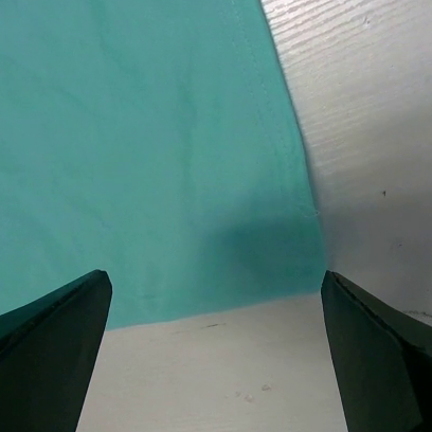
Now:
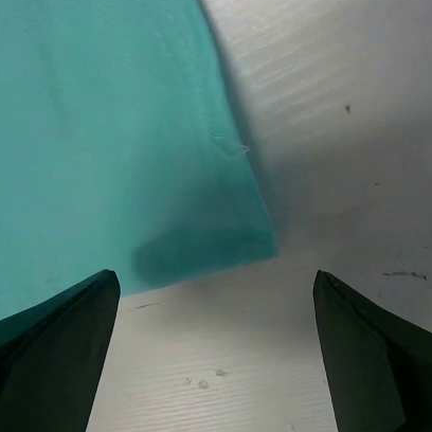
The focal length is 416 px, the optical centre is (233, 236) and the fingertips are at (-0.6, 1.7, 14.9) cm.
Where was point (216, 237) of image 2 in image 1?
[285, 270]
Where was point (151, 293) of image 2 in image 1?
[224, 314]
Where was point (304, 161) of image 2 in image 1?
[353, 224]
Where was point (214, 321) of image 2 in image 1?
[268, 341]
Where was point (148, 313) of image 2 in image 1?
[215, 332]
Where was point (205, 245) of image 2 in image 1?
[275, 278]
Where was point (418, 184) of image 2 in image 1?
[429, 246]
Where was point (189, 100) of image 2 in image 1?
[280, 177]
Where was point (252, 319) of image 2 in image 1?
[299, 341]
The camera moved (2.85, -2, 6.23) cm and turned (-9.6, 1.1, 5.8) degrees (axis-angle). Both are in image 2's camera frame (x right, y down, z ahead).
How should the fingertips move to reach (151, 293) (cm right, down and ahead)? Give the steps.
Same point in image 1: (224, 314)
Lens distortion: small
With the camera's turn undone = (224, 314) rotated by (9.6, -1.1, -5.8) degrees = (221, 244)
Disparity in x = 221 - 151 = 70 px
Pixels from centre = 221 - 233 = -12 px
Depth = (focal length × move right - pixels from centre × move ahead) / disparity = (416 × 2.85 - (-12) × 6.23) / 70 = (1185.6 - (-74.76)) / 70 = 1260.36 / 70 = 18.0 cm
Right of the camera = (x - centre x) × depth / focal length = (151 - 233) × 18.0 / 416 = -3.5 cm
Down from the camera = (y - centre y) × depth / focal length = (293 - 236) × 18.0 / 416 = 2.5 cm
From the fingertips = (right, down, depth) - fingertips = (-3.5, 2.5, 18.0) - (-0.6, 1.7, 14.9) = (-2.9, 0.8, 3.1) cm
Is that point where the fingertips would close? no
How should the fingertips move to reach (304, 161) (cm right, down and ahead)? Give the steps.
Same point in image 1: (353, 224)
Lens distortion: small
With the camera's turn undone = (353, 224) rotated by (9.6, -1.1, -5.8) degrees = (341, 142)
Disparity in x = 341 - 304 = 37 px
Pixels from centre = 341 - 233 = 108 px
Depth = (focal length × move right - pixels from centre × move ahead) / disparity = (416 × 2.85 - 108 × 6.23) / 37 = (1185.6 - 672.84) / 37 = 512.76 / 37 = 13.9 cm
Right of the camera = (x - centre x) × depth / focal length = (304 - 233) × 13.9 / 416 = 2.4 cm
Down from the camera = (y - centre y) × depth / focal length = (161 - 236) × 13.9 / 416 = -2.5 cm
From the fingertips = (right, down, depth) - fingertips = (2.4, -2.5, 13.9) - (-0.6, 1.7, 14.9) = (3.0, -4.2, -1.0) cm
Is that point where the fingertips would close? no
